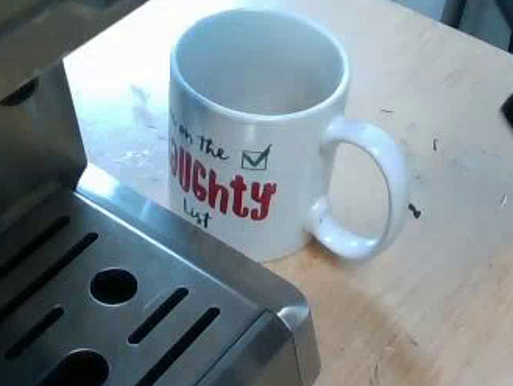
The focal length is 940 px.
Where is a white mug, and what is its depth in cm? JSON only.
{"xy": [245, 157], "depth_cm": 40.5}
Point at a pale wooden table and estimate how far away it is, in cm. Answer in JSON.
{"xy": [479, 360], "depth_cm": 43.4}
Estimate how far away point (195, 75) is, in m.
0.436
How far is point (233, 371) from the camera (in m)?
0.350
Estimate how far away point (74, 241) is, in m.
0.384
